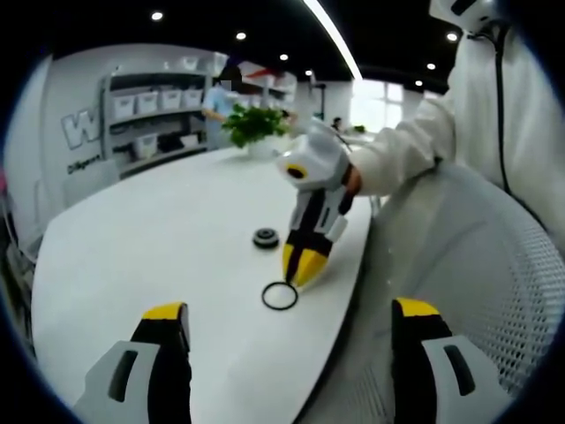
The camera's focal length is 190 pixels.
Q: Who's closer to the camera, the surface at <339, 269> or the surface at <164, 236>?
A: the surface at <339, 269>
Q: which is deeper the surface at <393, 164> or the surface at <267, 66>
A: the surface at <267, 66>
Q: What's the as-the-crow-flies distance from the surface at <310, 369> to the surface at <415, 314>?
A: around 119 millimetres
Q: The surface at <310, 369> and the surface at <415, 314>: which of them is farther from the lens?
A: the surface at <310, 369>
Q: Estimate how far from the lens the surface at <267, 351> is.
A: around 154 millimetres
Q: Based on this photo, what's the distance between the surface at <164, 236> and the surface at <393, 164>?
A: around 434 millimetres
